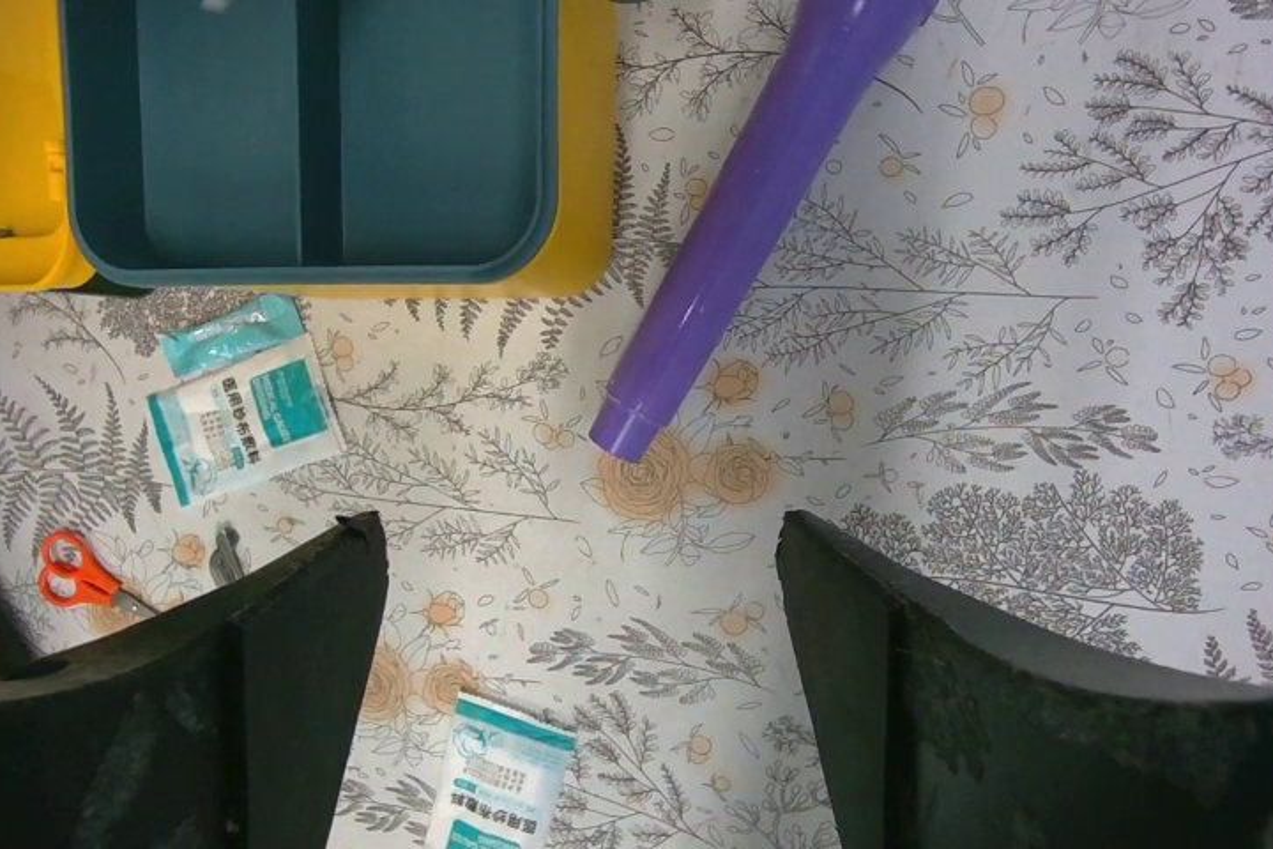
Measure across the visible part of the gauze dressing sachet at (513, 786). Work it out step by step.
Real size: about 5.7 cm
Edge pixels: (444, 770), (558, 797)
Size in the image = sqrt((558 - 444)^2 + (797 - 770)^2) = 117 px
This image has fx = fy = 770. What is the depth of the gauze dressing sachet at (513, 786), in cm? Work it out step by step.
Distance from the camera = focal length * real size / size in the image = 770 * 5.7 / 117 = 37.5 cm
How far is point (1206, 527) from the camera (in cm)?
30.0
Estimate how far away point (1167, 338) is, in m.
0.30
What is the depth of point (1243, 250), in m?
0.29
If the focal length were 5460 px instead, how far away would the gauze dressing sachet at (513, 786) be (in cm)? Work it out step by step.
Distance from the camera = focal length * real size / size in the image = 5460 * 5.7 / 117 = 266.0 cm
